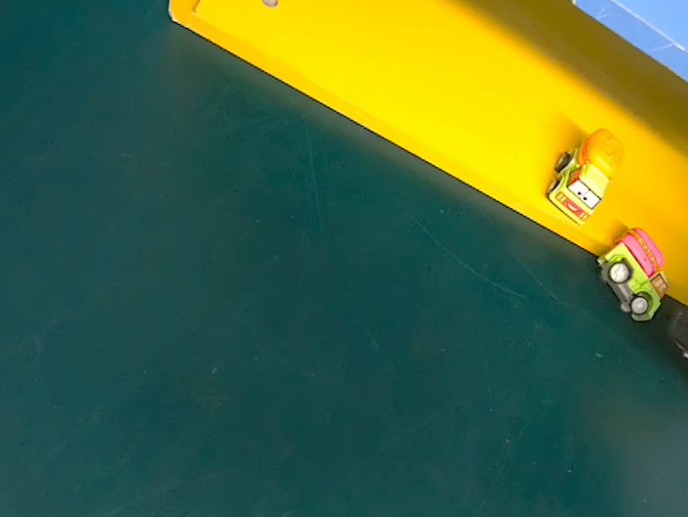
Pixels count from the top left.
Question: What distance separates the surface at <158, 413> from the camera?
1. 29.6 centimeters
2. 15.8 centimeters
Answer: 1. 29.6 centimeters

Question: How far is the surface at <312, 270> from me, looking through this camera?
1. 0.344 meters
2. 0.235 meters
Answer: 1. 0.344 meters

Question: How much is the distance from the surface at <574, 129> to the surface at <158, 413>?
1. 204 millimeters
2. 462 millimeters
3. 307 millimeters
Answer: 3. 307 millimeters

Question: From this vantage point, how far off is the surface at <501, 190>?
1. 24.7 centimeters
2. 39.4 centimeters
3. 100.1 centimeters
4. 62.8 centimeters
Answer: 2. 39.4 centimeters

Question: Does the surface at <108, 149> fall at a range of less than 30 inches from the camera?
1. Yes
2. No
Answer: 1. Yes

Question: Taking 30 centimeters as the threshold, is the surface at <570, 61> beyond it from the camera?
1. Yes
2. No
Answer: 1. Yes

